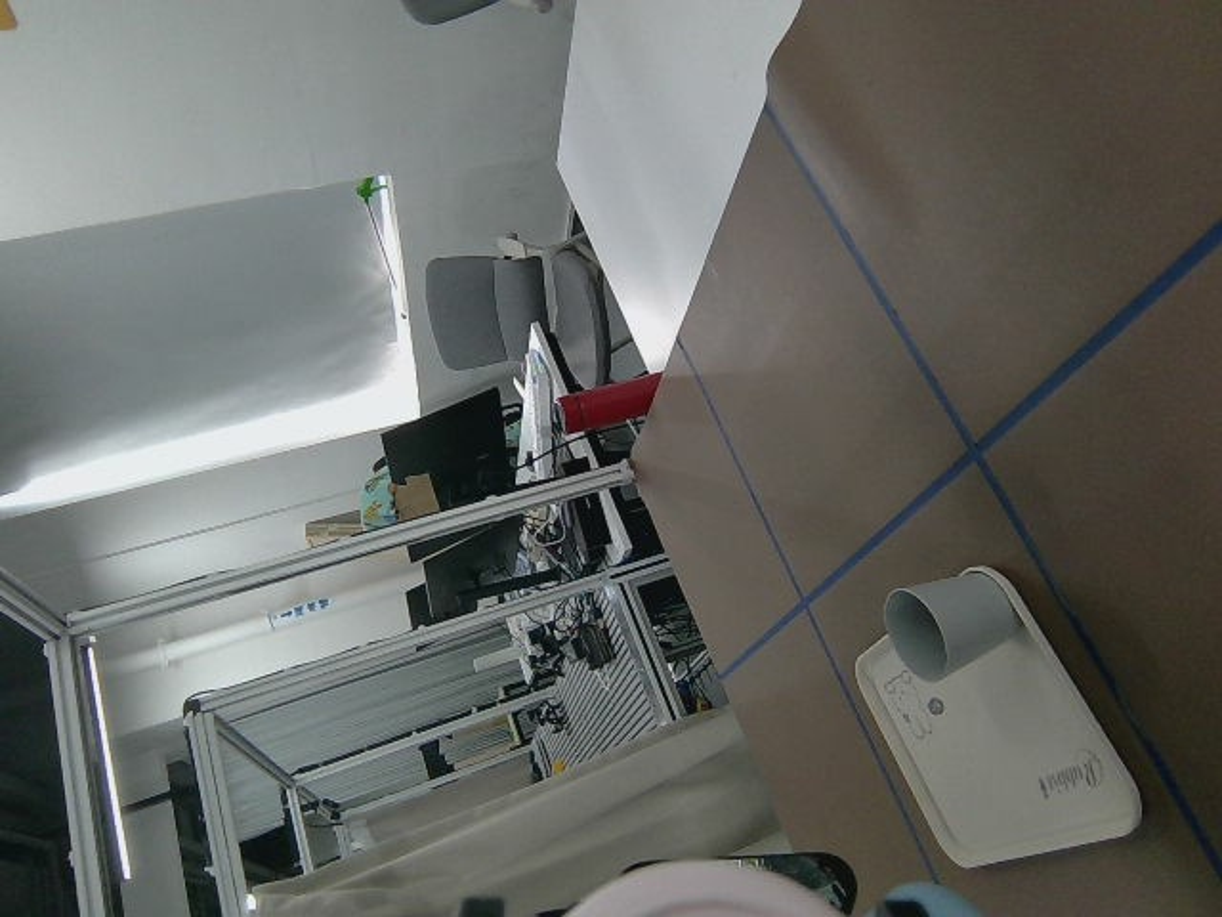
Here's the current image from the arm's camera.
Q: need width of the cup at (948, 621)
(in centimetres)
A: 6.6
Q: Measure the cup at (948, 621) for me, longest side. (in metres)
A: 0.098
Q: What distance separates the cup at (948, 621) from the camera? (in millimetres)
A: 677
